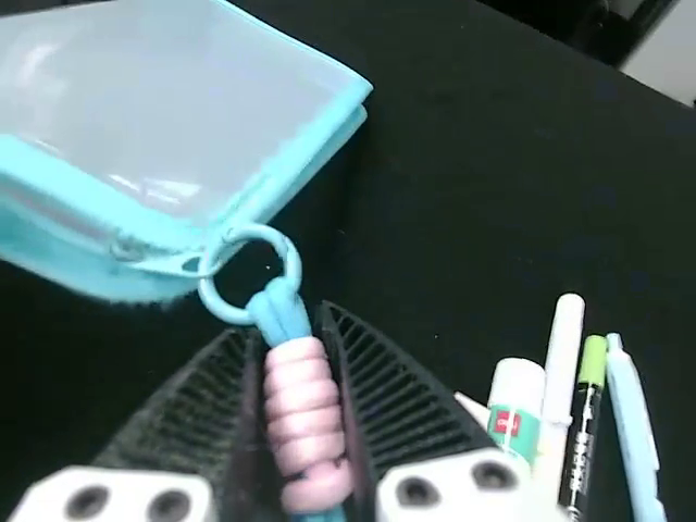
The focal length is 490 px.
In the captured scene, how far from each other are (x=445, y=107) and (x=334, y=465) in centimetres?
25.5

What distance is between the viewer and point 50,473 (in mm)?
164

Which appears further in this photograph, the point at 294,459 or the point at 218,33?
the point at 218,33

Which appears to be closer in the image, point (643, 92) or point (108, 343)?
point (108, 343)

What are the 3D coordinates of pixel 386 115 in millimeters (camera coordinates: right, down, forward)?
(17, -87, 294)

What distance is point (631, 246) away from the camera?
276mm

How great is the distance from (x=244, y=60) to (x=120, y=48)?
0.069 m

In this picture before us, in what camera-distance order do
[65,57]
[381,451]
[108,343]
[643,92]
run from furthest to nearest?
[643,92]
[65,57]
[108,343]
[381,451]

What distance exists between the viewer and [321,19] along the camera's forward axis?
1.092 ft

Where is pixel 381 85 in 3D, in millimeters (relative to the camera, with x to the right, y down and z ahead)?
(15, -111, 309)

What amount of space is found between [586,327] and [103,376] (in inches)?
8.48

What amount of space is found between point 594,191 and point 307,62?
0.190 metres

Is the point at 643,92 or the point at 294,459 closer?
the point at 294,459

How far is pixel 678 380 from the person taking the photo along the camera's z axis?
23.5 centimetres

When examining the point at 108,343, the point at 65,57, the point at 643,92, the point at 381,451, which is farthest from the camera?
the point at 643,92

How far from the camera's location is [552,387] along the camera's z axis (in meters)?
0.216

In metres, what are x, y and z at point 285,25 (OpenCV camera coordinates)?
(-0.047, -0.154, 0.322)

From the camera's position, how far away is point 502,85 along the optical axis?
13.10 inches

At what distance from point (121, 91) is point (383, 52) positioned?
0.164 metres

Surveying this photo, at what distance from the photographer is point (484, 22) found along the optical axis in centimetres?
37.2

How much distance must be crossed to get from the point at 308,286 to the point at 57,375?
10.3 cm

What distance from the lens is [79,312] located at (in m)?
0.197

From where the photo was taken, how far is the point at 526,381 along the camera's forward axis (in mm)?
213
